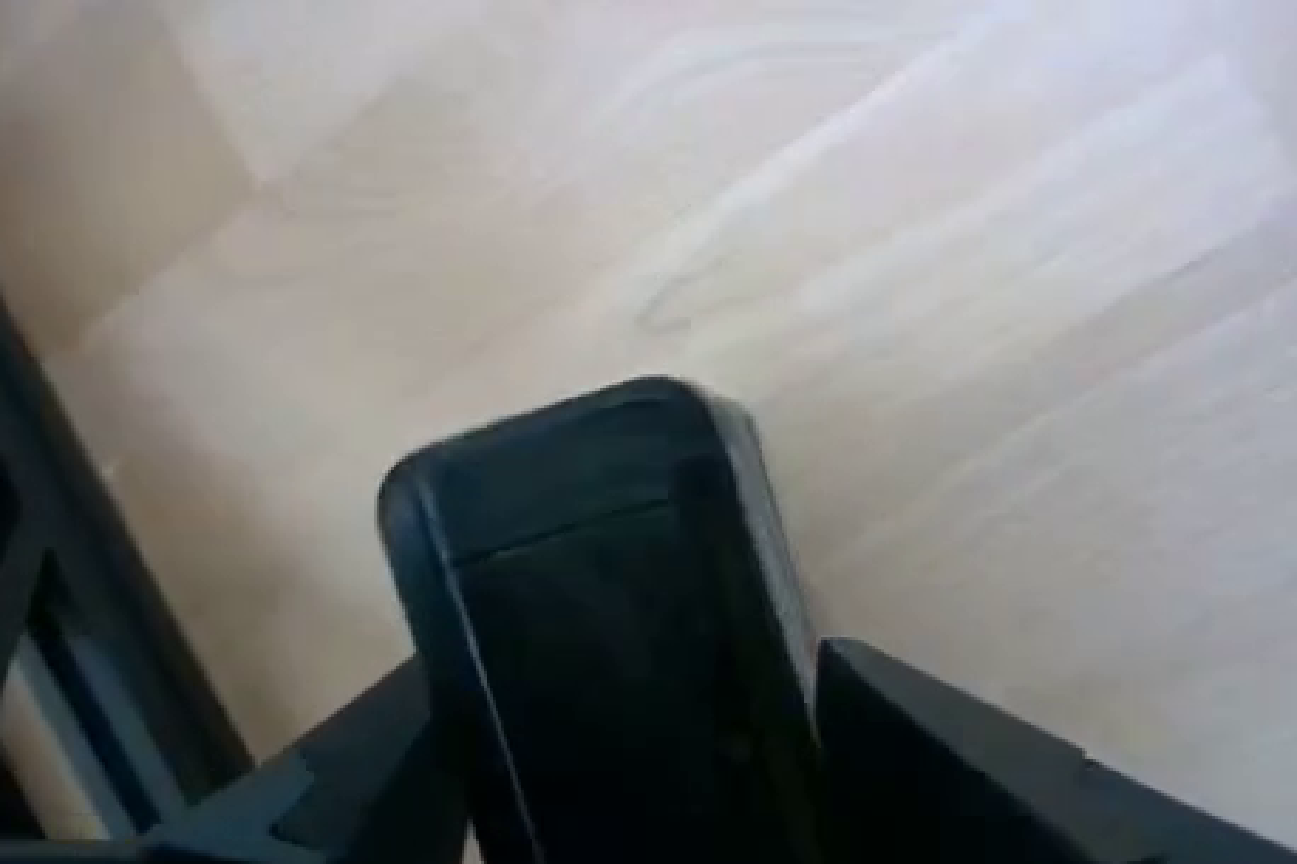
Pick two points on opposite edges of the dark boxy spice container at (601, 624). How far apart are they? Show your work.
Real span ~ 3.2 cm
Edges: (466, 777), (811, 683)
Apparent span = sqrt((811 - 466)**2 + (777 - 683)**2) = 358 px
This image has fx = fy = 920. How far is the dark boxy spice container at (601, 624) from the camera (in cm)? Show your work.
Depth = focal length * real span / apparent span = 920 * 3.2 / 358 = 8.2 cm
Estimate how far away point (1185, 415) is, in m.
0.135
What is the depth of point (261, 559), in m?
0.178
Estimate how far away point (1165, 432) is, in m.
0.136
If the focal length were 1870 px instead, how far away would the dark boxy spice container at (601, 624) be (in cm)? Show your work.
Depth = focal length * real span / apparent span = 1870 * 3.2 / 358 = 16.7 cm
